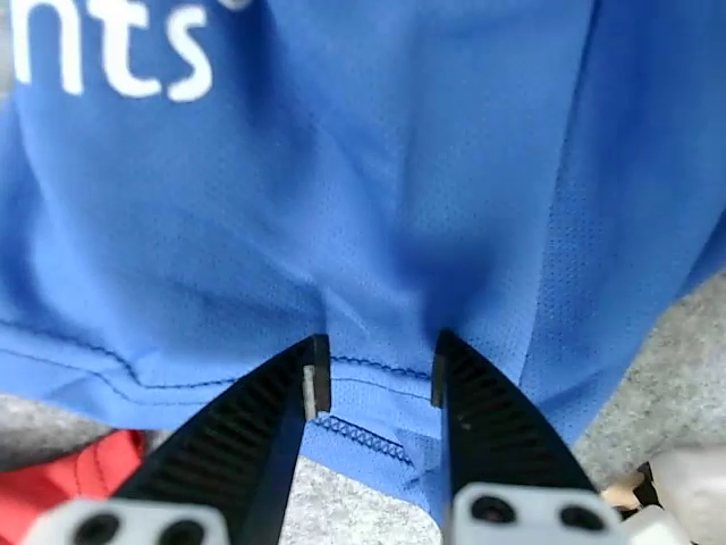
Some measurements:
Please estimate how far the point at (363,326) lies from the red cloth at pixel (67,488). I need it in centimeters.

Roughly 10.4 cm.

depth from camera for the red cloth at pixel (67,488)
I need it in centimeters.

15.4 cm.

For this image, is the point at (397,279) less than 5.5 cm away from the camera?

no

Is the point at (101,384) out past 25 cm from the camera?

no

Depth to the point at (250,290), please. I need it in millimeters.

Roughly 127 mm.

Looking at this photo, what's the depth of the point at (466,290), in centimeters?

Roughly 12.8 cm.

